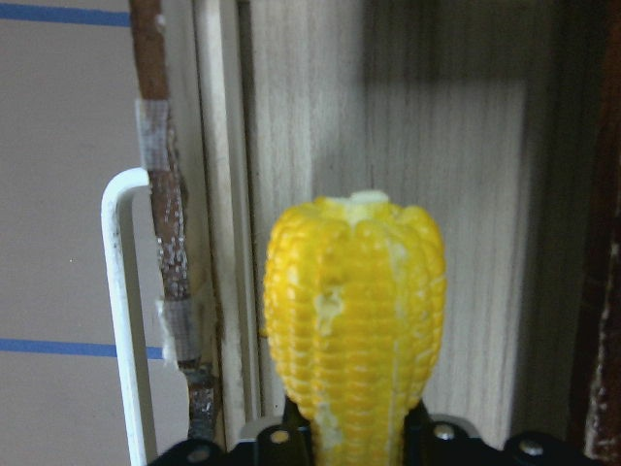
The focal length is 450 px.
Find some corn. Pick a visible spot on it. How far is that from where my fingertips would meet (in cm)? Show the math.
Where the fingertips would meet: pixel (348, 396), depth ≈ 16.0 cm
Corn: pixel (354, 285), depth ≈ 10.8 cm
Forward = object depth − fingertip depth = 10.8 − 16.0 = -5.2 cm
Right of the fingertips ≈ -0.2 cm
Down from the fingertips ≈ -4.5 cm
Straight-line distance = √(forward² + right² + down²) = √((-5.2)² + (-0.2)² + (-4.5)²) = 6.9 cm
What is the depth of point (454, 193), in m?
0.204
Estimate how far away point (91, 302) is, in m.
0.338
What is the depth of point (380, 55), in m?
0.190
